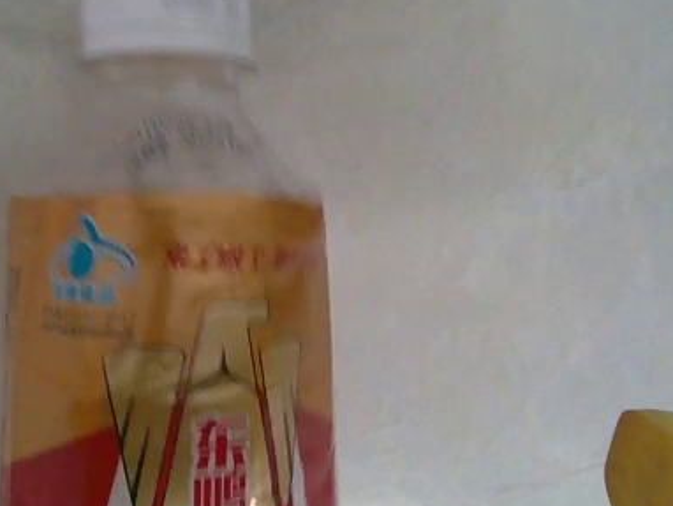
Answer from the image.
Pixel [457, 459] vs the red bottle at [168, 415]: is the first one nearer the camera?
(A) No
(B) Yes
A
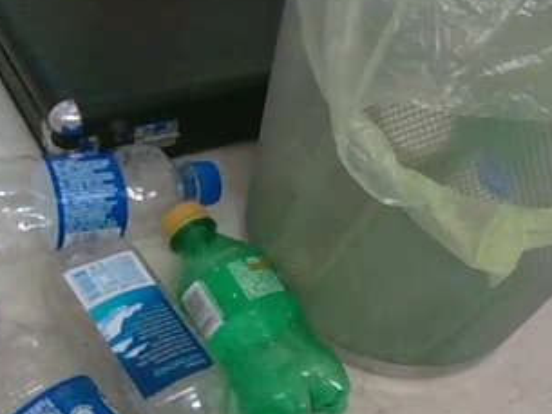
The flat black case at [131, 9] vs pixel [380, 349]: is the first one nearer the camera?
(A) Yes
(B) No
B
